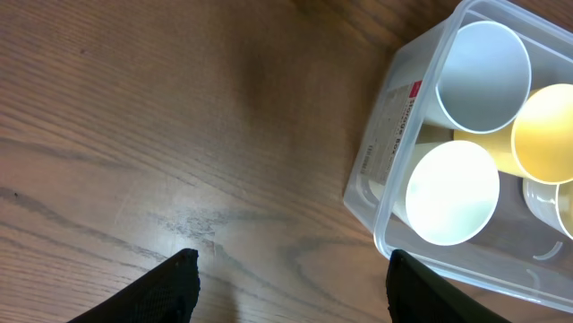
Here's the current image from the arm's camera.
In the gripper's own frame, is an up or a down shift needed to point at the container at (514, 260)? Down.
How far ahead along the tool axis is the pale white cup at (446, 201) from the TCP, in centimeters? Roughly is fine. 11 centimeters.
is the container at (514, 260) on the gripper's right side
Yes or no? Yes.
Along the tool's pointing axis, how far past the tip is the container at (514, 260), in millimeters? 180 millimeters.
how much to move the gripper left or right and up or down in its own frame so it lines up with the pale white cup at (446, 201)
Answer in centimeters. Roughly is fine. Right: 12 centimeters / down: 5 centimeters.
